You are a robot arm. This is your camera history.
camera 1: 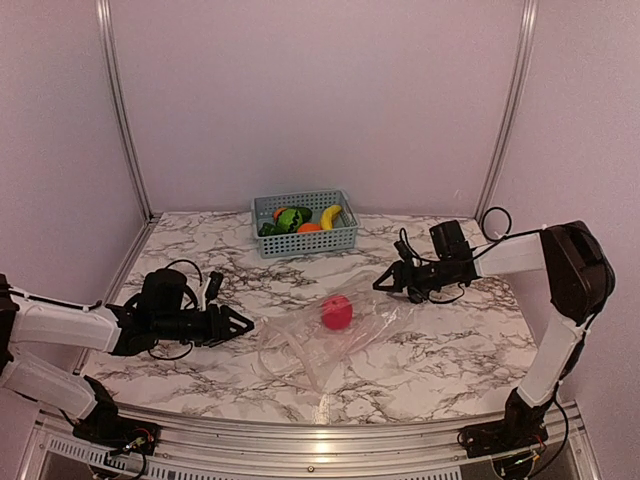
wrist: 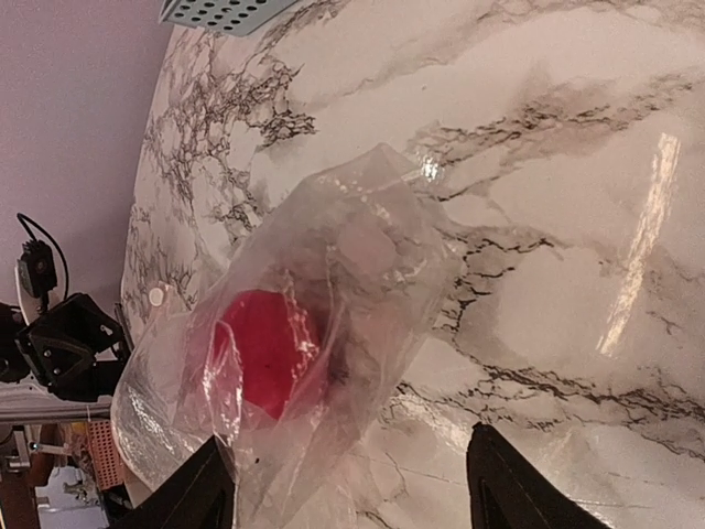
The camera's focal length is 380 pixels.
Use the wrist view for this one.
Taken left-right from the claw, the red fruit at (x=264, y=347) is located 1.5 inches to the left.
